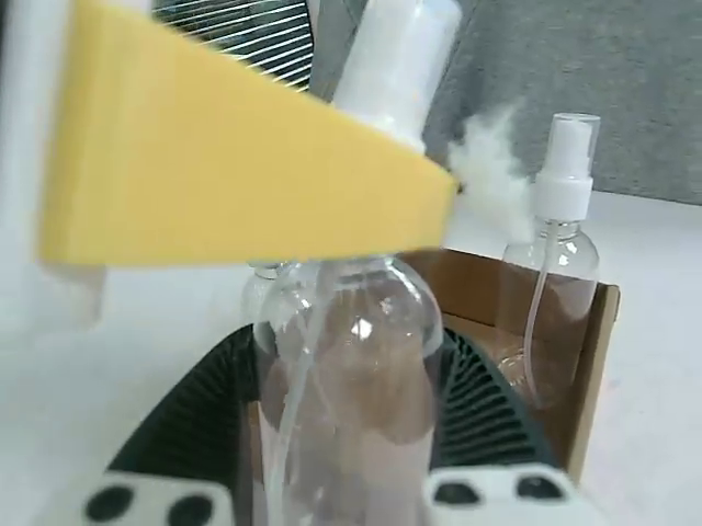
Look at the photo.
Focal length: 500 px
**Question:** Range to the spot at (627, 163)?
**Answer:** 412 millimeters

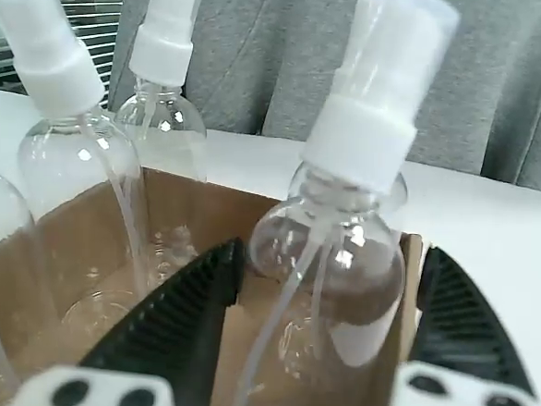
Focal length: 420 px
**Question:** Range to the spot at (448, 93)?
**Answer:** 337 millimeters

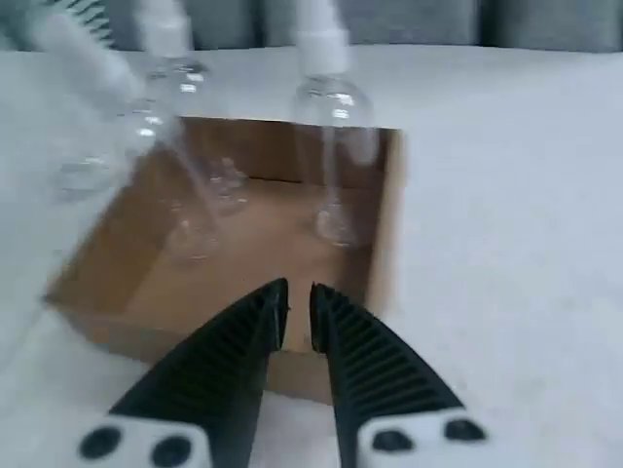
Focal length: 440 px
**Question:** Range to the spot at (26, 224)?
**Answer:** 360 millimeters

